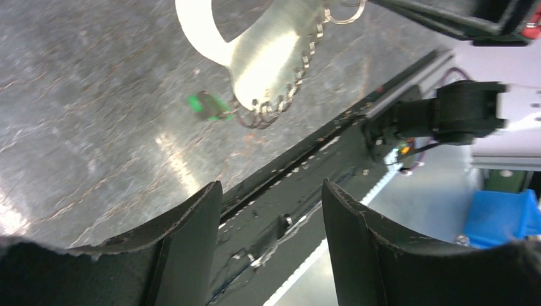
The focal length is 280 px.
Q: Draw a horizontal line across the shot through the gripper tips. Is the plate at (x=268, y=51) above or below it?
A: above
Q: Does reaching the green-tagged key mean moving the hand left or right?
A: left
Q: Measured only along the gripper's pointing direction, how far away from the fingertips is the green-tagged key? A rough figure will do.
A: 0.14 metres
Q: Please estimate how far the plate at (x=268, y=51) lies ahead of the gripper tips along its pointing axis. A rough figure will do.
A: 0.05 metres
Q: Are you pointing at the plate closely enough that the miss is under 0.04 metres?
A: nope
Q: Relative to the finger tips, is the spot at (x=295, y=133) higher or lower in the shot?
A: higher
